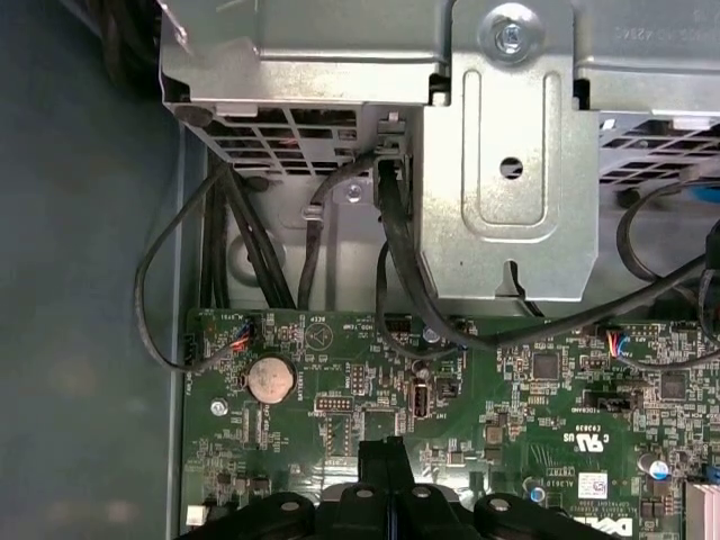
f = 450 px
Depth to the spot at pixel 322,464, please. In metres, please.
It's about 0.199 metres away.
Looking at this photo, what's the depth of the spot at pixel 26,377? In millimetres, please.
Close to 110 millimetres.
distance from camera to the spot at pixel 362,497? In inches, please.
4.0 inches from the camera.
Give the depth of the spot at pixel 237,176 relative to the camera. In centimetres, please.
The spot at pixel 237,176 sits about 20.6 centimetres away.
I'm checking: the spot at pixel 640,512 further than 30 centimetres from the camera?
Nope
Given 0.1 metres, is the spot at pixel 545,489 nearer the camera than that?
Nope
